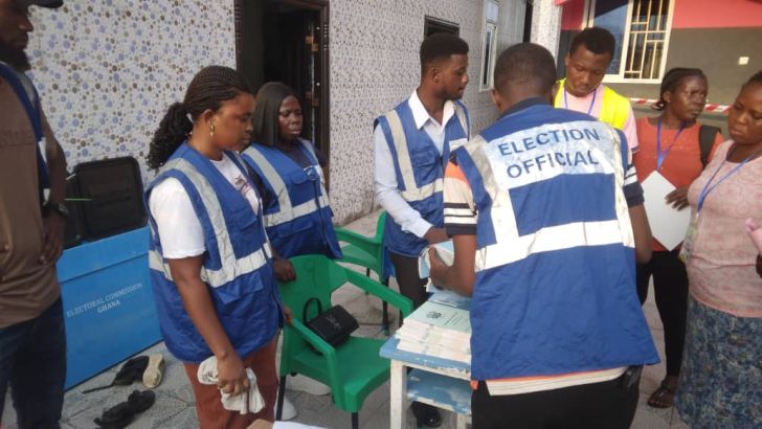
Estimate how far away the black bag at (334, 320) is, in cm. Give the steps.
Edges: (306, 302), (348, 338)
Real size ≈ 26.1 cm
Size in the image = √((348 - 306)² + (338 - 302)²) = 55 px
Focal length ≈ 490 px
Depth = focal length · real size / size in the image = 490 · 26.1 / 55 = 232.5 cm
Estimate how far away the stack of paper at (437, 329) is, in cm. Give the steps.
Edges: (395, 336), (470, 351)
Real size ≈ 25.7 cm
Size in the image = √((470 - 395)² + (351 - 336)²) = 76 px
Depth = focal length · real size / size in the image = 490 · 25.7 / 76 = 165.7 cm
